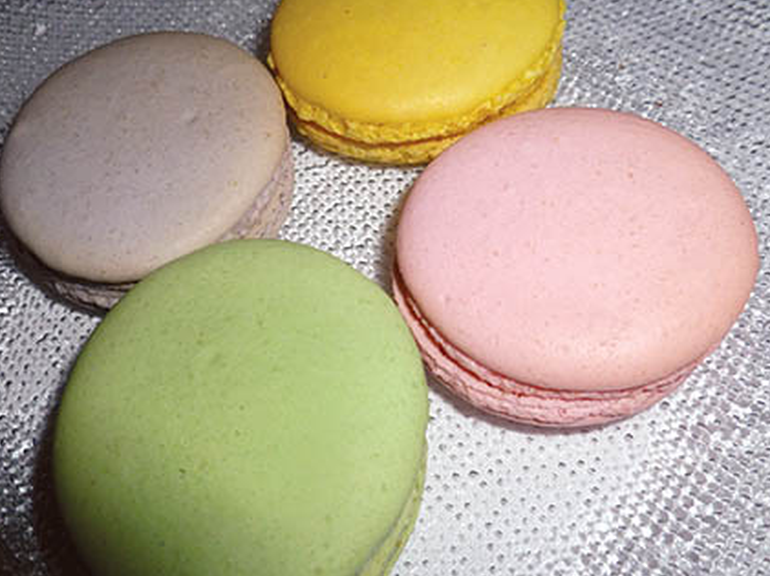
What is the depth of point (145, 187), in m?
0.11
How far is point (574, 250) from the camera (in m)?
0.09
